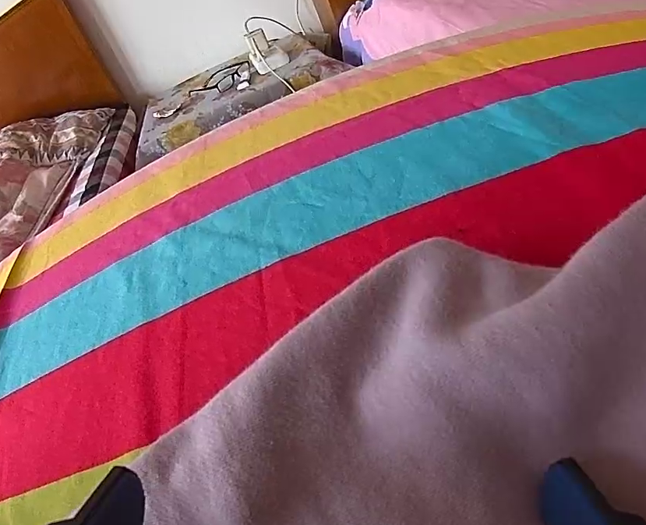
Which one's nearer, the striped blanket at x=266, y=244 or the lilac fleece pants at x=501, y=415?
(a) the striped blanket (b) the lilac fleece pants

b

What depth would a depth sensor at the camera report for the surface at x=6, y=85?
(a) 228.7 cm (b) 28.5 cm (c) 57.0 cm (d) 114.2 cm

d

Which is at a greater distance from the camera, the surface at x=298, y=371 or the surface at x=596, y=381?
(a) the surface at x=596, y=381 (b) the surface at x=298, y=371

b

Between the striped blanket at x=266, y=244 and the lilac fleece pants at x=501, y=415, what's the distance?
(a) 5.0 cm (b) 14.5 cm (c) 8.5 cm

b

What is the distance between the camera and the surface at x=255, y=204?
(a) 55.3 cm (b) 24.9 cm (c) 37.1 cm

b

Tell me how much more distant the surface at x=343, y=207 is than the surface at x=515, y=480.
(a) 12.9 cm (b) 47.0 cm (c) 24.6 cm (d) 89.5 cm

a

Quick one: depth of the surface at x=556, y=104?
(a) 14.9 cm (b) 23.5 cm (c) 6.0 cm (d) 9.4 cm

b

